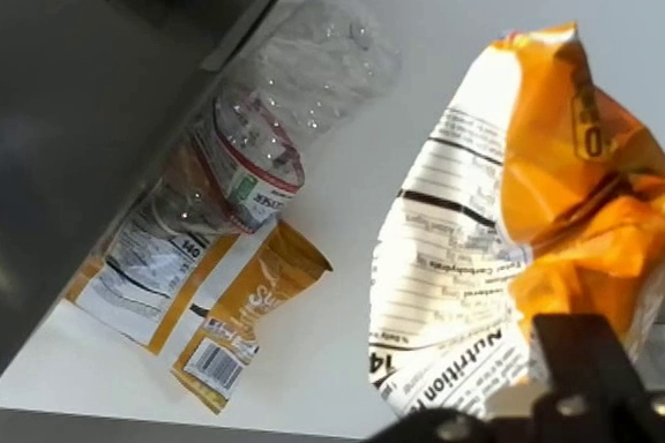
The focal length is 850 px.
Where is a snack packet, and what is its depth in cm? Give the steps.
Location: (539, 214)
Edge pixels: (406, 178), (659, 304)
Apparent size = √((659 - 406)² + (304 - 178)²) = 283 px
Real size ≈ 6.0 cm
Depth = focal length · real size / apparent size = 850 · 6.0 / 283 = 18.0 cm
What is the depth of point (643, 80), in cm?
47.9
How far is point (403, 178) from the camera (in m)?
0.514
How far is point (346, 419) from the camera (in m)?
0.628
